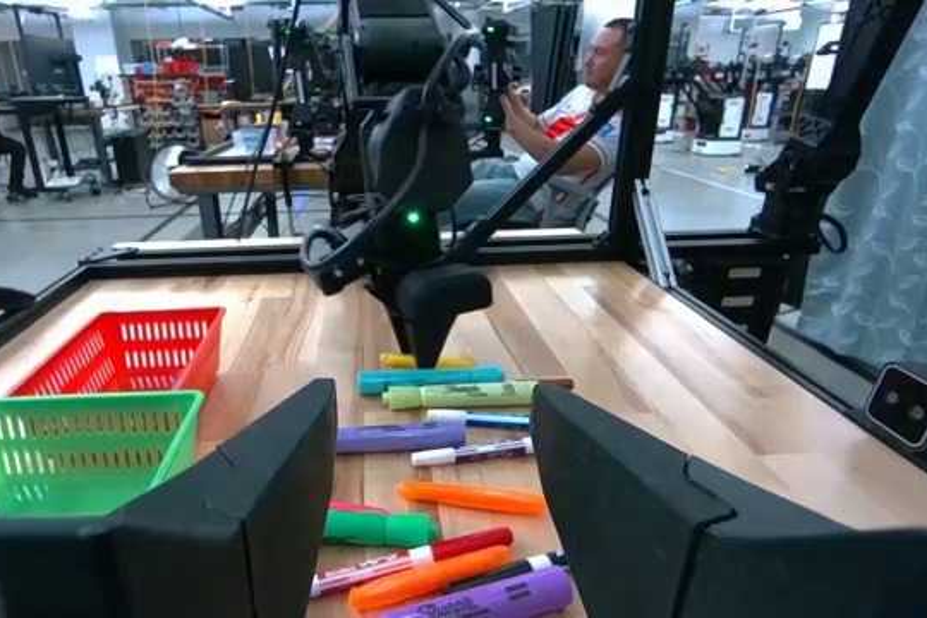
Q: The green basket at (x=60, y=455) sits on which side of the fingers, left or right?
A: Left
Q: How far in the gripper's pointing direction does the green basket lie beyond the fingertips (centimetres)?
A: 20.7 cm
Q: Need the vertical delta between the gripper's pointing axis and the green basket in gripper coordinates. Give it in centimetres.
A: Down: 15.2 cm
Q: Guess how far the teal marker at (x=375, y=380) is from the lens. Give it in centimetres.
A: 45.9 cm
